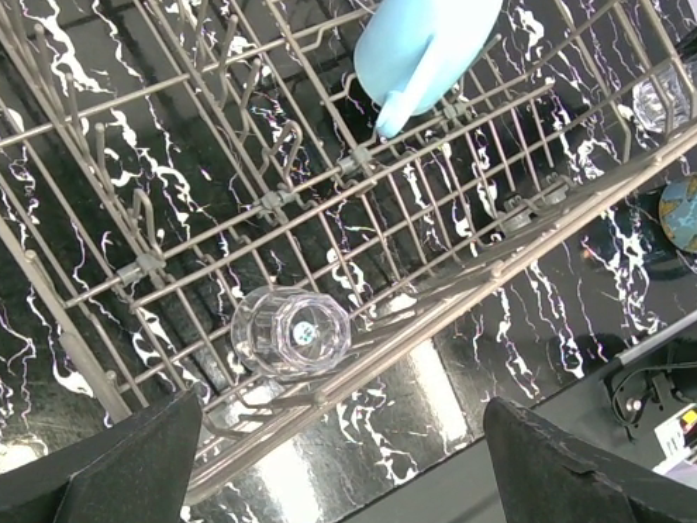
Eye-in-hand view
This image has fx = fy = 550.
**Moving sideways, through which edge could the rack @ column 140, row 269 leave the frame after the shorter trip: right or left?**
Left.

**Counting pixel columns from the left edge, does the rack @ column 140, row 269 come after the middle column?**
No.

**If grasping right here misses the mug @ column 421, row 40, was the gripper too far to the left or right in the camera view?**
Left.

